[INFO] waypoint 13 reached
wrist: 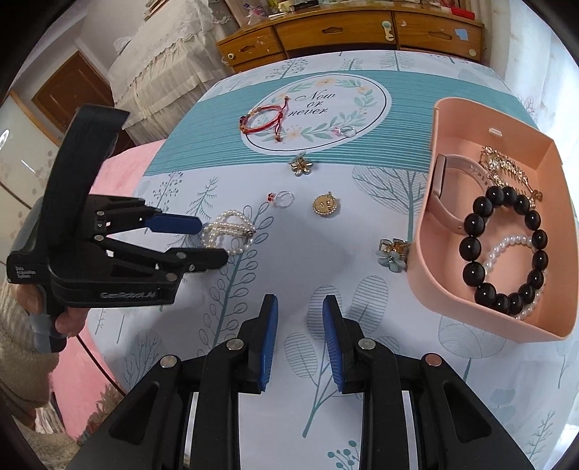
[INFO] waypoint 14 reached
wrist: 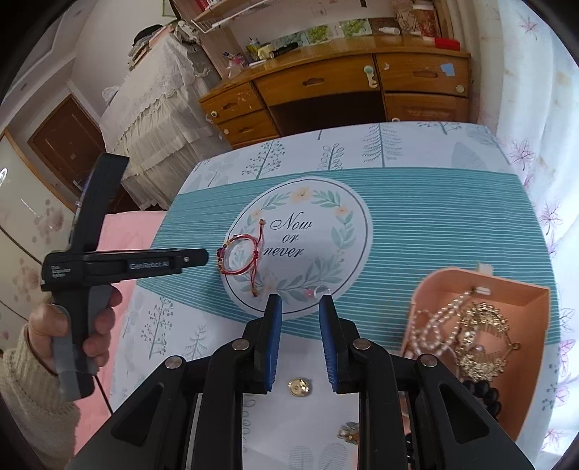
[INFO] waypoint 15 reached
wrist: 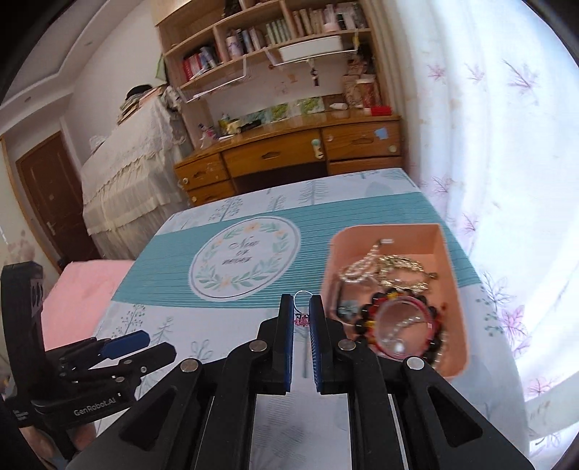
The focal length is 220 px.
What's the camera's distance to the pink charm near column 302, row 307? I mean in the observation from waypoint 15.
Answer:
~0.243 meters.
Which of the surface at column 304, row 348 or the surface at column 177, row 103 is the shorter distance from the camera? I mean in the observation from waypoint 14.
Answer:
The surface at column 304, row 348.
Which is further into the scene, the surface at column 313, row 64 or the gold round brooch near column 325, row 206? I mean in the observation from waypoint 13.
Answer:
The surface at column 313, row 64.
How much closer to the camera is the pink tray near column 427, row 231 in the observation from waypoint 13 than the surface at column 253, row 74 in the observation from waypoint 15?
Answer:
0.971 meters.
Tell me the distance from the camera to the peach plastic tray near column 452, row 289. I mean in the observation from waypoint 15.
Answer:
~0.167 meters.
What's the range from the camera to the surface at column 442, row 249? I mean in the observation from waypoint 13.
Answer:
~0.129 meters.
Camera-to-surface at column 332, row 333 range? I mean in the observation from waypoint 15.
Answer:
~0.087 meters.
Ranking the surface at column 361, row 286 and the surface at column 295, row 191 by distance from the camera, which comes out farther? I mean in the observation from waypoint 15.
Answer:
The surface at column 295, row 191.
